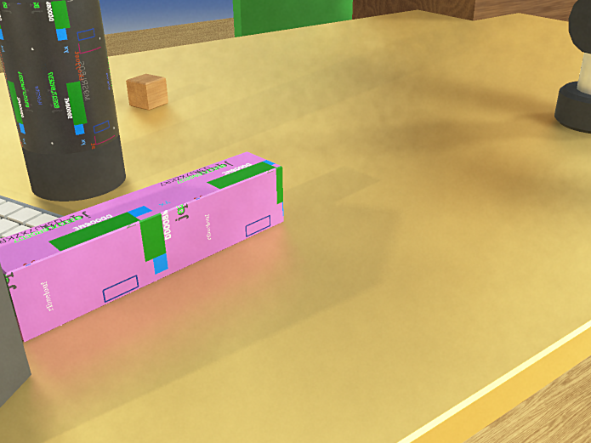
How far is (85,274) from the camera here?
0.350 meters

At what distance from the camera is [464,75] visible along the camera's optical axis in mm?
795

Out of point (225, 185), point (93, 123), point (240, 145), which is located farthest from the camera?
point (240, 145)

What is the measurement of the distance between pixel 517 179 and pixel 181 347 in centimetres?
32.4

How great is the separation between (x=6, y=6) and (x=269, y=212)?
0.227 m

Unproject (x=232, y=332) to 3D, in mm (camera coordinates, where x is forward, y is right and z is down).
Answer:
(345, -35, 62)

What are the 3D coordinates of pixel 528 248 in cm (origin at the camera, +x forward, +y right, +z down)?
(42.0, 15.9, 1.9)

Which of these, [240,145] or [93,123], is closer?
[93,123]

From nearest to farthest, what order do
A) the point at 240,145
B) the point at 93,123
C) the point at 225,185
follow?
1. the point at 225,185
2. the point at 93,123
3. the point at 240,145

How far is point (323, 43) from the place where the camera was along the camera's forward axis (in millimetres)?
956

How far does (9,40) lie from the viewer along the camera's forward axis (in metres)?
0.431

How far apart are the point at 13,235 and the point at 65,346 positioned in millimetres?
71

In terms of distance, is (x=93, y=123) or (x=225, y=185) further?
(x=93, y=123)

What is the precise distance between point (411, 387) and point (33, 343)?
20.3 cm

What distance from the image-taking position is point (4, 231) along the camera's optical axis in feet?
1.356

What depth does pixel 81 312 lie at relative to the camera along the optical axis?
1.173 ft

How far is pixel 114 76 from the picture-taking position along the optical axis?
80.4cm

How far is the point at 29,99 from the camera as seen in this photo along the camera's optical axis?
0.450 m

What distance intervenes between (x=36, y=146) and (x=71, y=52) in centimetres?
7.9

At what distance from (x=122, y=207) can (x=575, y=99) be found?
0.455 meters

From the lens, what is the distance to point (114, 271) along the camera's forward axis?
36.4 centimetres

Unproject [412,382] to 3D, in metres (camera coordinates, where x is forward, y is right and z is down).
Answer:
(0.309, 0.059, 0.080)
